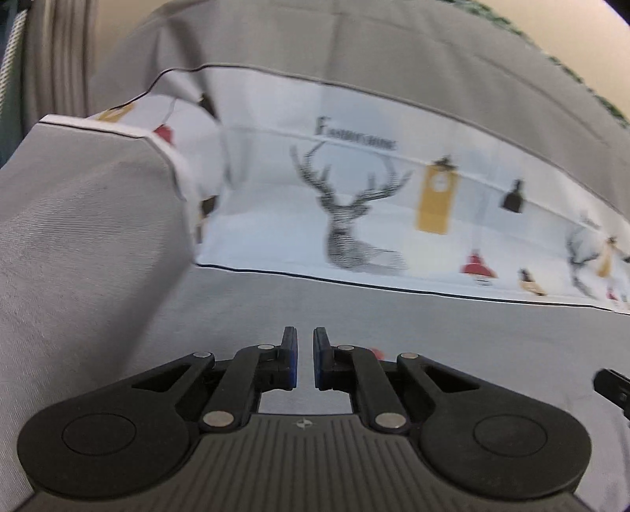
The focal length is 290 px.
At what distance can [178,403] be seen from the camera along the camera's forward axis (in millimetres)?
65

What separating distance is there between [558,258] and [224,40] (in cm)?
78.5

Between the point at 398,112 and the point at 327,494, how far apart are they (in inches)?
18.41

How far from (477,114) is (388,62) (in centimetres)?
17.2

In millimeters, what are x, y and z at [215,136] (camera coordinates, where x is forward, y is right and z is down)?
(355, -123, -170)

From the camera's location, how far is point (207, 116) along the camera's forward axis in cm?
34.8

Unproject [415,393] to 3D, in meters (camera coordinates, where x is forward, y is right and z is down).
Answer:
(0.077, 0.033, 0.039)

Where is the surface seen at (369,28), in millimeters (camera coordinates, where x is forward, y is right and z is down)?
(332, 96, -359)

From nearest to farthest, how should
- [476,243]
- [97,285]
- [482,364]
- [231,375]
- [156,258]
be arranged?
[231,375] < [97,285] < [156,258] < [482,364] < [476,243]

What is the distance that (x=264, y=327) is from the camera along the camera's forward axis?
31.1 cm

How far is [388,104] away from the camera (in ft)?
1.273

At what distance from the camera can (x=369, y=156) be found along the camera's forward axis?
16.76 inches

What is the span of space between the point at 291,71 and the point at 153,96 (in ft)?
0.687

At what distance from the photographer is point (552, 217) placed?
448 millimetres

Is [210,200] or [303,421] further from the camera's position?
[210,200]

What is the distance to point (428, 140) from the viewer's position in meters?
0.411

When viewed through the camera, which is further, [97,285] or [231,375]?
[97,285]

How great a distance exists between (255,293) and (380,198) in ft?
0.819

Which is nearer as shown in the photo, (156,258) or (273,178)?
(156,258)

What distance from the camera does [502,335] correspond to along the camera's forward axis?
35.7cm

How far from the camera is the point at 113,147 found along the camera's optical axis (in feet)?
0.666

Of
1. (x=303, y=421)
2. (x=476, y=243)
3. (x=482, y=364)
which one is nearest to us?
(x=303, y=421)

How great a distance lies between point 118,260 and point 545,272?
0.726m
